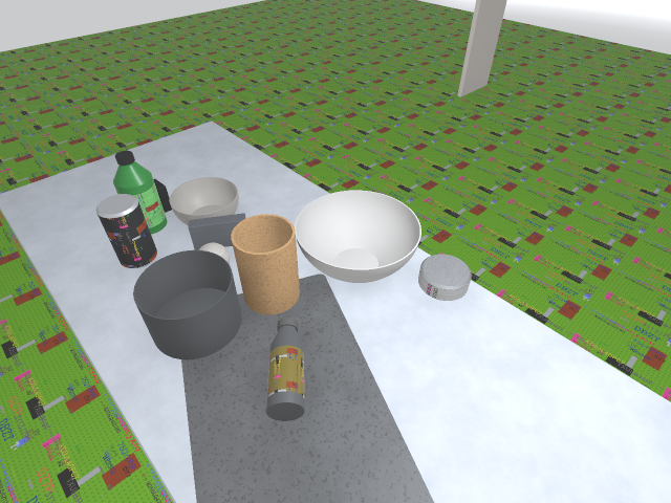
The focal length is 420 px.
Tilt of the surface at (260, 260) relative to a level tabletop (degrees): 89 degrees
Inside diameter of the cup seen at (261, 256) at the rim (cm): 8.6 cm
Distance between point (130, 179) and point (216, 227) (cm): 17.3 cm
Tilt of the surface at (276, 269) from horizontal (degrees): 90 degrees
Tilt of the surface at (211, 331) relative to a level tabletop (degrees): 90 degrees
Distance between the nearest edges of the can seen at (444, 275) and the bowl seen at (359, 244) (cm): 3.0 cm
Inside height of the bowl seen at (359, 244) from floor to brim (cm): 8.7 cm
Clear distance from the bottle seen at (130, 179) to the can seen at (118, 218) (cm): 3.2 cm
